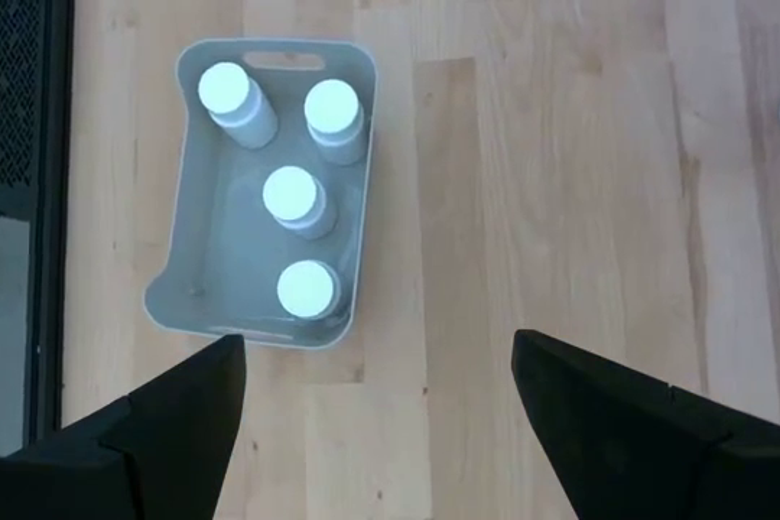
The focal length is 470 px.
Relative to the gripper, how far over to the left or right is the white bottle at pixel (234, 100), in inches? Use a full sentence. The side-to-side move that centers the gripper on the white bottle at pixel (234, 100) is 3.0 inches to the left.
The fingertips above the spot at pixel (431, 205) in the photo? No.
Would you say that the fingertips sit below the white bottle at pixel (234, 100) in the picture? Yes.
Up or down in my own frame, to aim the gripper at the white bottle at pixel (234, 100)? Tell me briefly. Go up.
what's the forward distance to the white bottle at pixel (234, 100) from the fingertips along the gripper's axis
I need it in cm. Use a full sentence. The along-axis distance from the fingertips to the white bottle at pixel (234, 100) works out to 23.5 centimeters.
